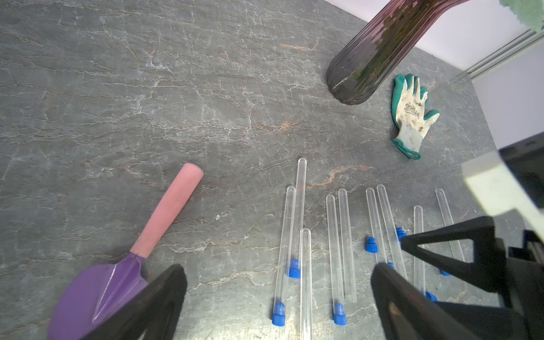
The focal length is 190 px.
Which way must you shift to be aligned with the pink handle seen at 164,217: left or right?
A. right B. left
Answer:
B
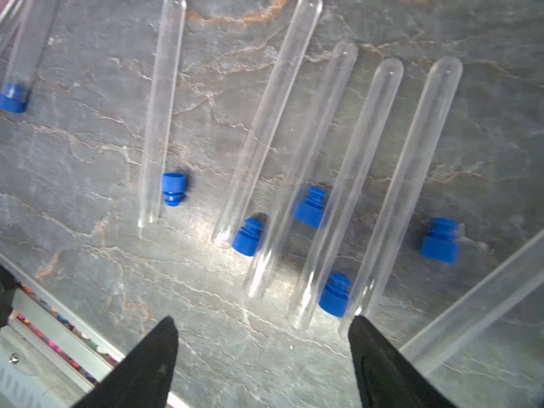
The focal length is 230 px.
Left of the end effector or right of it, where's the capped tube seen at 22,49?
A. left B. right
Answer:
A
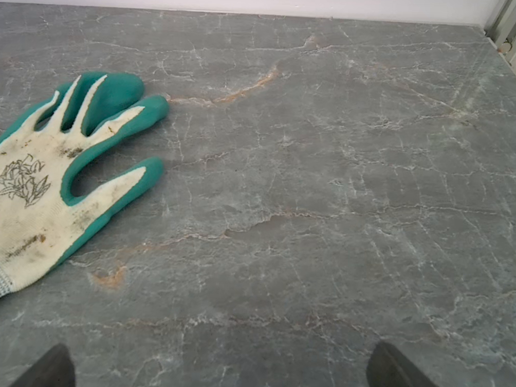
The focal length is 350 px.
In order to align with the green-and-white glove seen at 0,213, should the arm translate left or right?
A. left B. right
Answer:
A
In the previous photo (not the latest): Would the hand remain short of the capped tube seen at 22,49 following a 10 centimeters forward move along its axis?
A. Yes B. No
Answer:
A
